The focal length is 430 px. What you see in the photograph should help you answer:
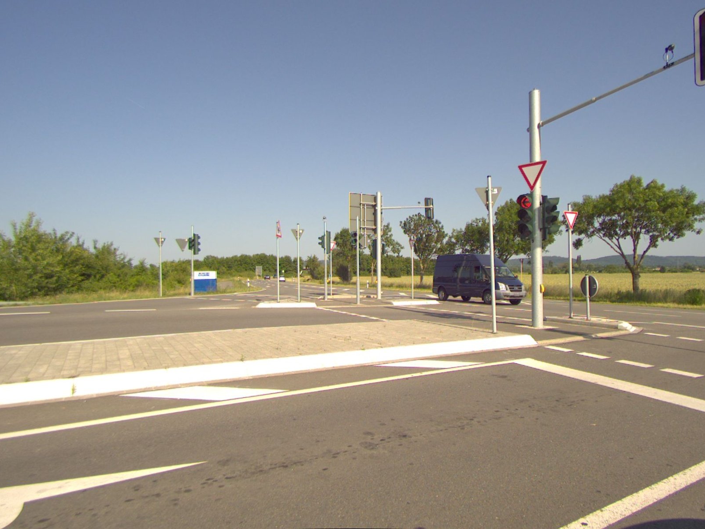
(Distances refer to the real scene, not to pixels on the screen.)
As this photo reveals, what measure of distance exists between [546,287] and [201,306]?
34471mm

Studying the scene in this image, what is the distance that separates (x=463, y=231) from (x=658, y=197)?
20167 millimetres

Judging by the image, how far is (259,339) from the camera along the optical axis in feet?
25.4

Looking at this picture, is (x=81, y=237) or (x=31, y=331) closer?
(x=31, y=331)

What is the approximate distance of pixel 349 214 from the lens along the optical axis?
25.2m

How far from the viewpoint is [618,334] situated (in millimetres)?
9681

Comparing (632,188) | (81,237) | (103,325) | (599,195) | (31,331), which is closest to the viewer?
(31,331)

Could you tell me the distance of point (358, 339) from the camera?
7930 millimetres

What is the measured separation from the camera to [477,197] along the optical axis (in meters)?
9.28

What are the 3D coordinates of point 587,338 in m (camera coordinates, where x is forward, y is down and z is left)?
(9.10, 1.50, -4.95)

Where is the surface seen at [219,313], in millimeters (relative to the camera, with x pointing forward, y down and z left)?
(13673, 1470, 4193)

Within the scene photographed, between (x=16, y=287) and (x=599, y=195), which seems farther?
(x=599, y=195)

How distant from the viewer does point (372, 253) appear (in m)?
25.8

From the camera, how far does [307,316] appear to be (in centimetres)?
1319

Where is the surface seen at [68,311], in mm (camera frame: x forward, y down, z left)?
(12760, 1307, 8311)

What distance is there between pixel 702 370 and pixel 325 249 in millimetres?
18100

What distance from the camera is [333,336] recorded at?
8084 mm

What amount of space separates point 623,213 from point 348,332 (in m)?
31.1

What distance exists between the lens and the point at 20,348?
654 cm

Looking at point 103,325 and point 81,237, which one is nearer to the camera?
point 103,325

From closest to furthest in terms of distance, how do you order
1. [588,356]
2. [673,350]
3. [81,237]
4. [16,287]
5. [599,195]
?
[588,356] < [673,350] < [16,287] < [599,195] < [81,237]

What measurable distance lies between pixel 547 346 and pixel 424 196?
20619 millimetres

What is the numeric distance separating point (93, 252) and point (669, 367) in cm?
3941
